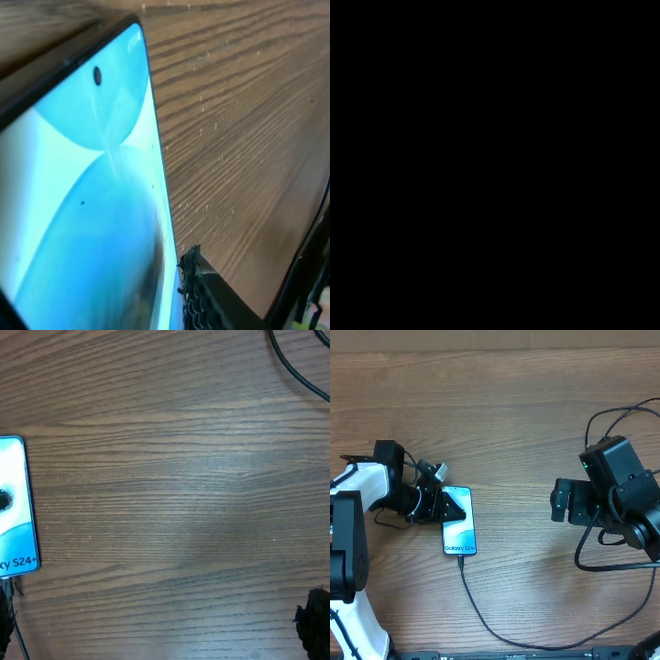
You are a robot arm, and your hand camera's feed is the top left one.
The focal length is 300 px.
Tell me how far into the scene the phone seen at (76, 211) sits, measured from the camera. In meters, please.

0.069 metres.

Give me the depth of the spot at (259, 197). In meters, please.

It's 0.227 metres away.

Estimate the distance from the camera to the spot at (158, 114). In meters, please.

It's about 0.107 metres away.

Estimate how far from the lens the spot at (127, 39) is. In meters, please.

Somewhere near 0.079 metres.

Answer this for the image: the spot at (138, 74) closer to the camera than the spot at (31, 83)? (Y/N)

N

